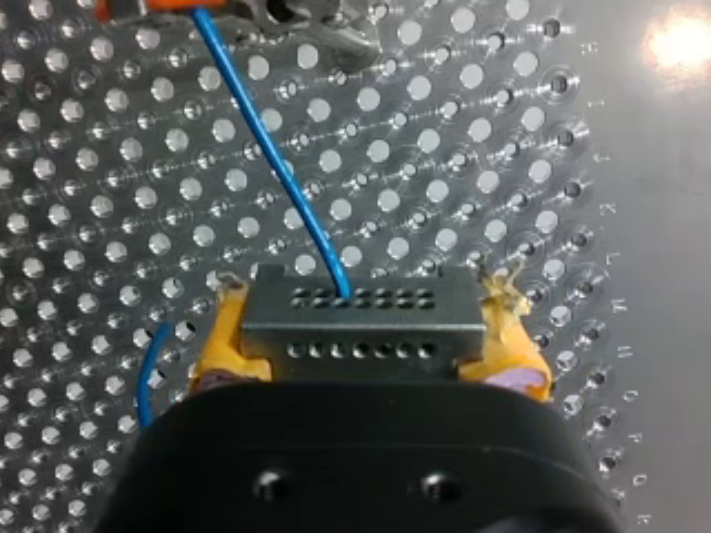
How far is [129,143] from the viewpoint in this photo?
0.279m

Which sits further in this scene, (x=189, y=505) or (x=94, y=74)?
(x=94, y=74)

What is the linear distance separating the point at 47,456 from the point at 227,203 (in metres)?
0.159

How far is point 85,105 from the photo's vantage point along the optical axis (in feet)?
0.906

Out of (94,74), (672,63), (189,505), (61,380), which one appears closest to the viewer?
(189,505)

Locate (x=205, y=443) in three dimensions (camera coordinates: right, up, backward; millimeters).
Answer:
(-20, -23, -87)

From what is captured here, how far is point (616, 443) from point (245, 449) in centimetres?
24.4

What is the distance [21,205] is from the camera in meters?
0.291

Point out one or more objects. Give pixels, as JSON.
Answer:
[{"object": "grey slotted connector", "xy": [361, 323]}]

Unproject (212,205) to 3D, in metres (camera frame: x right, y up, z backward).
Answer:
(-0.060, 0.026, -0.281)

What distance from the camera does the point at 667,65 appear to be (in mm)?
246

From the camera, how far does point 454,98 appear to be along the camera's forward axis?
0.844 feet

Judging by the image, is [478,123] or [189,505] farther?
[478,123]

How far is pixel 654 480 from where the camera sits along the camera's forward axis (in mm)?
290

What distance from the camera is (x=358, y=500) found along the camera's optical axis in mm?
79

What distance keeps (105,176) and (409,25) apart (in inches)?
5.52

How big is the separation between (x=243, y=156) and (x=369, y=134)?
0.174 feet

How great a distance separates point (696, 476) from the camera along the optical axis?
28.7cm
